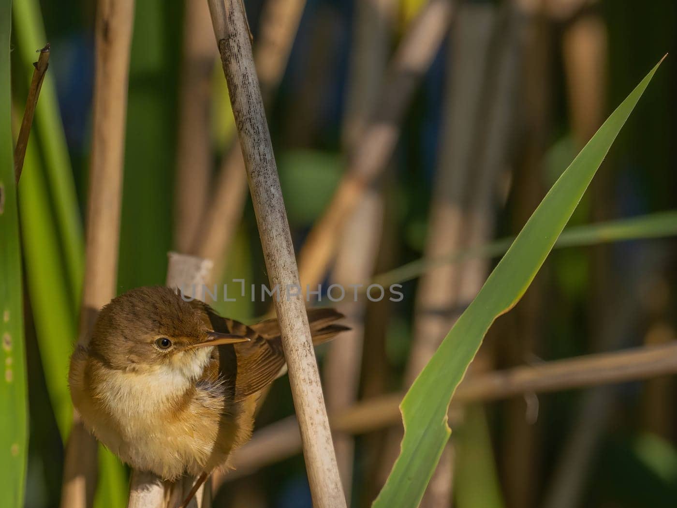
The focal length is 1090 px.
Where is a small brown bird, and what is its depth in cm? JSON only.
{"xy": [178, 384], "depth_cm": 27.2}
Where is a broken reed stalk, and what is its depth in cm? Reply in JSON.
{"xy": [30, 109], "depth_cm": 22.4}
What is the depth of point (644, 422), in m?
0.351
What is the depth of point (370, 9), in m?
0.326
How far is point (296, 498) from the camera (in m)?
0.381
